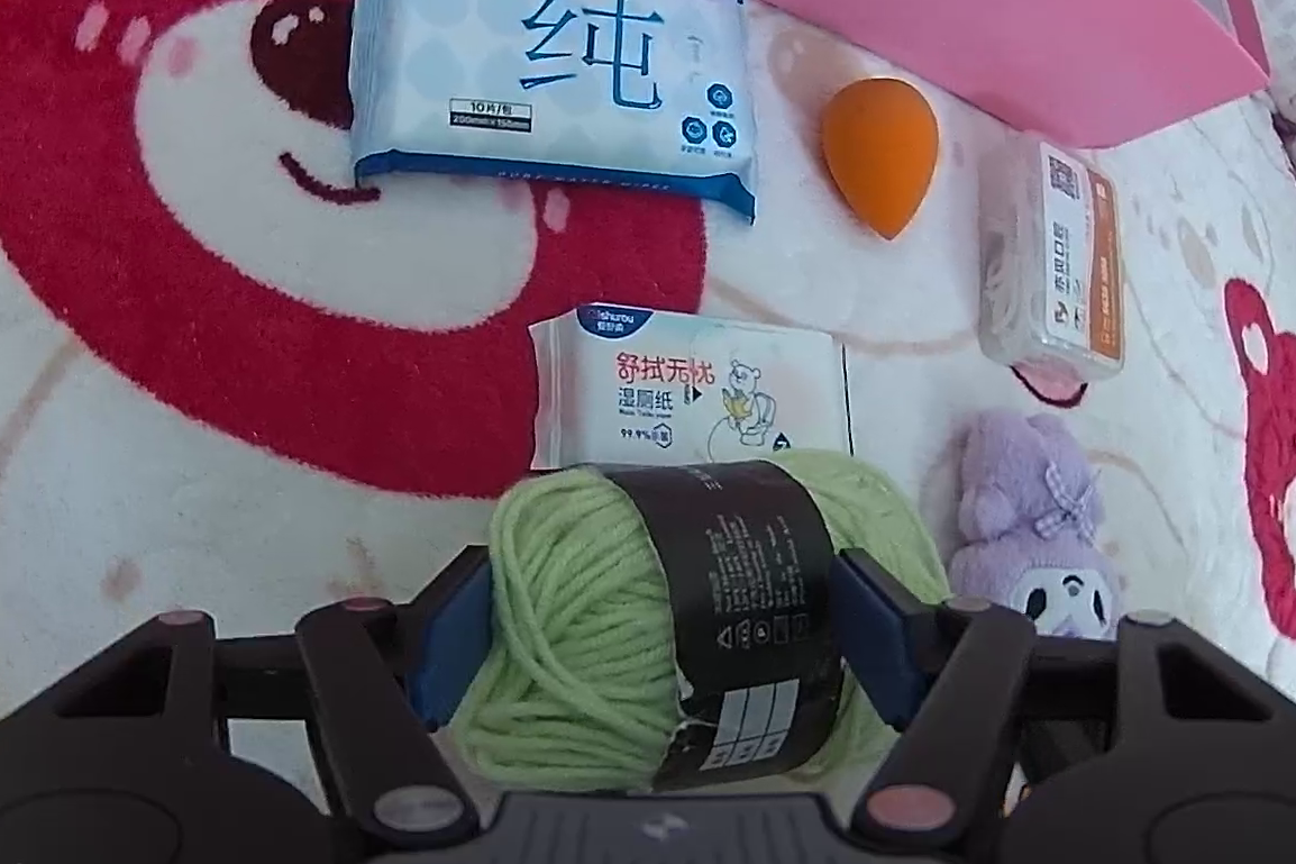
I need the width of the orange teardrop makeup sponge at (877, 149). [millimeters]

About 44 mm

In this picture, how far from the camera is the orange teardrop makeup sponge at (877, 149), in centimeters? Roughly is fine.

About 26 cm

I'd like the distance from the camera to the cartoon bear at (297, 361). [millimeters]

About 184 mm

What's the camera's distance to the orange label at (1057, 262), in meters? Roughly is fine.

About 0.29 m

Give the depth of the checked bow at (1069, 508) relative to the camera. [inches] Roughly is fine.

About 10 in

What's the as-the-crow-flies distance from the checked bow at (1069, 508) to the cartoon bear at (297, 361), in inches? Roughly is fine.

About 9 in

